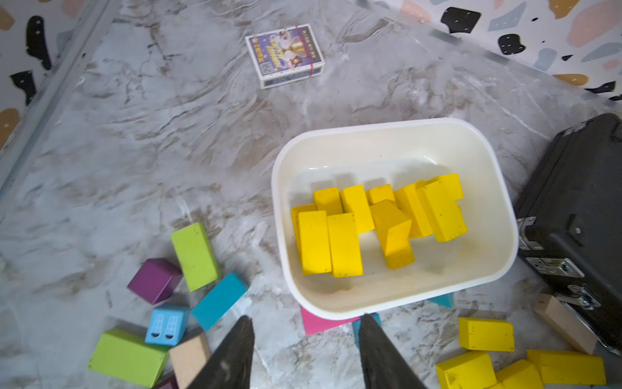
> Which way along the image's horizontal axis does the teal block at [212, 307] need to go to meet the pink block at [316, 324]? Reply with left or right. Answer in JSON.
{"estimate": "right"}
> Is the white bin at [400, 153] to the left or right of the teal block at [212, 307] in the image? Answer in JSON.
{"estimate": "right"}
> Which way across the photo must the pink block at [316, 324] be dragged so that it reaches the tan block at [189, 355]? Answer right or left. Answer in JSON.
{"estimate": "left"}
> Which way in the image, up or down, should the robot move the tan block at [189, 355] to put it at the white bin at [400, 153]? Answer in JSON.
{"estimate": "up"}
> quick one: in the image, would the teal block at [212, 307] go down or up to get to the white bin at [400, 153]? Answer in JSON.
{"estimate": "up"}
> The white bin at [400, 153] remains still. In the picture, must the pink block at [316, 324] travel down or up to get to it? Answer in JSON.
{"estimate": "up"}
> Is the teal block at [212, 307] more than 0.48 inches wide? Answer in JSON.
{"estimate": true}
